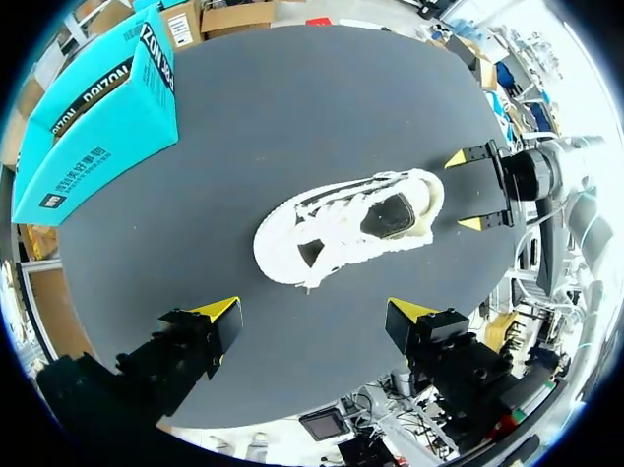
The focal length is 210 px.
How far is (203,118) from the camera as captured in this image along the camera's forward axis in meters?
0.235

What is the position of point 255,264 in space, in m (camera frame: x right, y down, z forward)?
(-0.070, 0.039, 0.251)

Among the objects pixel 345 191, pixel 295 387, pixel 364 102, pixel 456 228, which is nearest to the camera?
pixel 345 191

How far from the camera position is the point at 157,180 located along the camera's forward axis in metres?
0.223

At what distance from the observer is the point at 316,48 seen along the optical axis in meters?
0.269

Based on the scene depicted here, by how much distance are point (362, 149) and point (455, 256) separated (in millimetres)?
254

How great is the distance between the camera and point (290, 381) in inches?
10.15

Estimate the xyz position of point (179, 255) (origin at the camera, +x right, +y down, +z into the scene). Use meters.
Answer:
(-0.172, 0.029, 0.231)

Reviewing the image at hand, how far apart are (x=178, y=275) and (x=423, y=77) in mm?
594

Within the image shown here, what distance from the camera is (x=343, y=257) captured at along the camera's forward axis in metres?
0.194

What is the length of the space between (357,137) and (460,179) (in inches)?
9.06

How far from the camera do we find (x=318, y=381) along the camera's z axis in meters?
0.266

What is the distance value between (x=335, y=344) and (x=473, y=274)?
1.040 feet

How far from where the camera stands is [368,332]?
0.923ft

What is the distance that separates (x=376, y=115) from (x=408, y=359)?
0.331 metres

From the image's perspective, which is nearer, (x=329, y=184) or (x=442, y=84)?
(x=329, y=184)

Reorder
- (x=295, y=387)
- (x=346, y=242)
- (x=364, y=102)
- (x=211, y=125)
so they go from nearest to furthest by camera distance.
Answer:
1. (x=346, y=242)
2. (x=211, y=125)
3. (x=295, y=387)
4. (x=364, y=102)

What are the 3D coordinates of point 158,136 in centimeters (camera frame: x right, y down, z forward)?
(-19.7, -12.3, 19.2)

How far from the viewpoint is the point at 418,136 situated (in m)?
0.302

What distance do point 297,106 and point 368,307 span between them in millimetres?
309

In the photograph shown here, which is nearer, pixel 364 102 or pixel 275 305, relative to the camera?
pixel 275 305

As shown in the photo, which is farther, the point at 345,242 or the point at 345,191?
the point at 345,191

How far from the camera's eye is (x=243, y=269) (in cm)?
24.8
